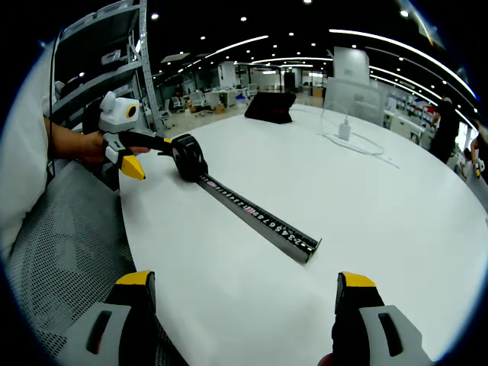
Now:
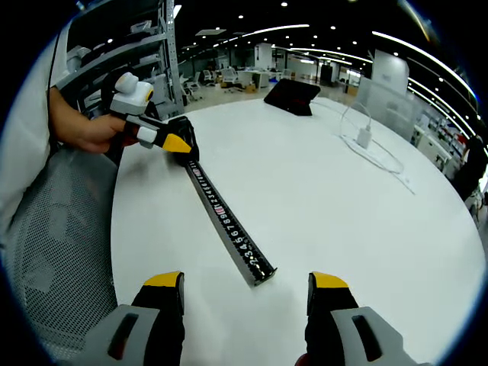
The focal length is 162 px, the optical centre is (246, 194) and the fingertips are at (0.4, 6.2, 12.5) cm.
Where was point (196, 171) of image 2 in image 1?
[210, 183]
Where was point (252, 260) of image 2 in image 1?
[296, 241]
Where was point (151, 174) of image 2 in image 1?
[160, 193]
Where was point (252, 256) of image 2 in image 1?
[295, 238]
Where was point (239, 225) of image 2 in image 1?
[273, 217]
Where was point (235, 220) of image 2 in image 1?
[268, 214]
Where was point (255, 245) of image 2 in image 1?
[294, 229]
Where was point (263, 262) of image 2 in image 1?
[306, 240]
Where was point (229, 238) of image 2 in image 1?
[269, 229]
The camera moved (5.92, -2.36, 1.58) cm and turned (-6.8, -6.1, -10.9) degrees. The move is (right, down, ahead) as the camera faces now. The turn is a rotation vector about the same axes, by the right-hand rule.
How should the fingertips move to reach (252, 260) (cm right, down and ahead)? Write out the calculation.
Same point in image 1: (296, 241)
Lens distortion: small
Without the rotation = (296, 241) rotated by (6.8, 6.1, 10.9) degrees = (305, 232)
Parallax in x = 305 − 252 = 53 px
Pixels from centre = 305 − 246 = 59 px
Depth = (focal length × move right − pixels from centre × move ahead) / parallax = (162 × 5.92 − 59 × 1.58) / 53 = (959.04 − 93.22) / 53 = 865.82 / 53 = 16.3 cm
Right of the camera ≈ 0.6 cm
Down from the camera ≈ 7.1 cm
Offset = (right, down, depth) − fingertips = (0.6, 7.1, 16.3) − (0.4, 6.2, 12.5) = (0.2, 0.9, 3.8) cm
Would closing now pinch that exact spot? no
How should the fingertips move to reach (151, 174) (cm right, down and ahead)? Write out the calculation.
Same point in image 1: (160, 193)
Lens distortion: too large to triangulate
Depth by eye ≈ 27.8 cm
Right of the camera ≈ -18.7 cm
Down from the camera ≈ -3.9 cm
Offset = (right, down, depth) − fingertips = (-18.7, -3.9, 27.8) − (0.4, 6.2, 12.5) = (-19.1, -10.1, 15.3) cm
Would closing now pinch that exact spot? no
